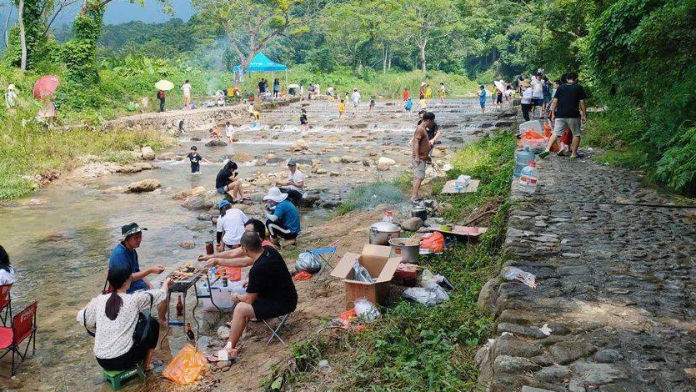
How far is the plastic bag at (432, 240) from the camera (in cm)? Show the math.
Edges: (420, 242), (444, 242)
Real size ~ 30.8 cm
Size in pixels = 444 - 420 = 24 px
Focal length ~ 510 px
Distance = focal length * real size / size in pixels = 510 * 30.8 / 24 = 654.5 cm
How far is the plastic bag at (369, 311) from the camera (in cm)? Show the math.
Edges: (354, 311), (379, 311)
Real size ~ 24.7 cm
Size in pixels = 379 - 354 = 25 px
Distance = focal length * real size / size in pixels = 510 * 24.7 / 25 = 503.9 cm
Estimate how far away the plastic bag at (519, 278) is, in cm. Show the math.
Edges: (502, 271), (536, 282)
Real size ~ 31.5 cm
Size in pixels = sqrt((536 - 502)**2 + (282 - 271)**2) = 36 px
Distance = focal length * real size / size in pixels = 510 * 31.5 / 36 = 446.2 cm
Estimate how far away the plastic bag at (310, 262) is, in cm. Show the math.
Edges: (294, 265), (322, 265)
Real size ~ 37.5 cm
Size in pixels = 322 - 294 = 28 px
Distance = focal length * real size / size in pixels = 510 * 37.5 / 28 = 683.0 cm
